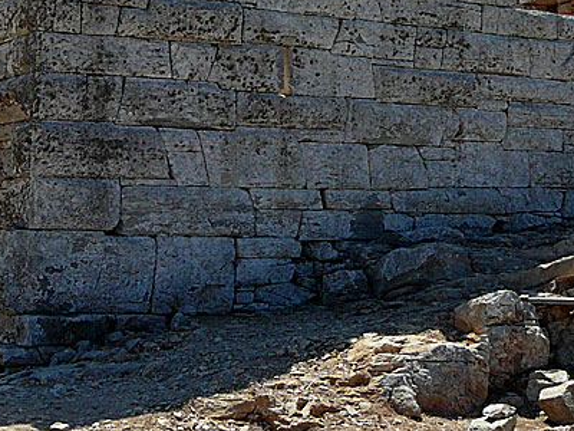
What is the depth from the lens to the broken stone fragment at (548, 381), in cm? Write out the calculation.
Edges: (526, 399), (567, 372)
Actual size across the line of sight ≈ 30.9 cm
Size in pixels = √((567 - 526)² + (399 - 372)²) = 49 px
Focal length ≈ 970 px
Distance from the camera = focal length × actual size / size in pixels = 970 × 30.9 / 49 = 611.7 cm
